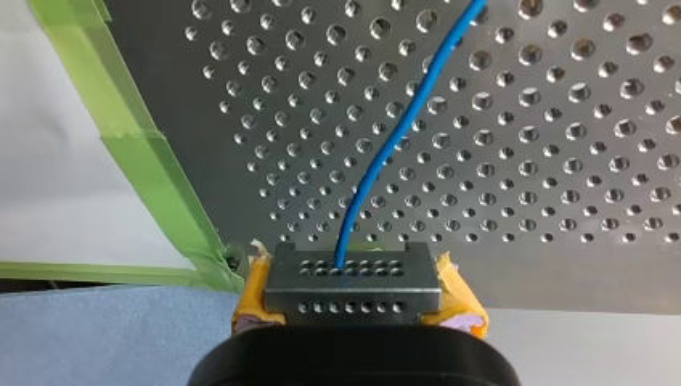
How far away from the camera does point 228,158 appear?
0.287 metres

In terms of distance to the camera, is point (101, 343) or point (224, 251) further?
point (101, 343)

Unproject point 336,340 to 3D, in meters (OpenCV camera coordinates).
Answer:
(-0.001, 0.027, 0.099)

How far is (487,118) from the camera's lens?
9.08 inches

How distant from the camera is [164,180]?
31.4 centimetres

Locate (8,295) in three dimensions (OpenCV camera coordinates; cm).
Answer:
(-31.7, 8.4, 46.0)

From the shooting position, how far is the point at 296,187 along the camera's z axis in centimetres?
29.2

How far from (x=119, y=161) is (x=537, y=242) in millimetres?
261

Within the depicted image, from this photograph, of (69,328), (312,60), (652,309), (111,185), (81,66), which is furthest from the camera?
(69,328)

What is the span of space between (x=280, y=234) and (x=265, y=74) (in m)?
0.119

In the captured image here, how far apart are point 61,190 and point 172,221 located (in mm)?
84

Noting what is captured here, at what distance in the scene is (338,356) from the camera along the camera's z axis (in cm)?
9.5

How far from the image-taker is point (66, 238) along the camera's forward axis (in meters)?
0.396

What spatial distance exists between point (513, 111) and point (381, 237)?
4.57 inches

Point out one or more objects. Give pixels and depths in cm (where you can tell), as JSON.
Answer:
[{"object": "tabletop", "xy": [562, 200], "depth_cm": 25.5}, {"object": "cable", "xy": [402, 134]}]

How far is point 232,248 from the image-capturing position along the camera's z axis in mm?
350

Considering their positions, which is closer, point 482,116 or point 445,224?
point 482,116

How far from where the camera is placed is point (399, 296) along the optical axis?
121 millimetres
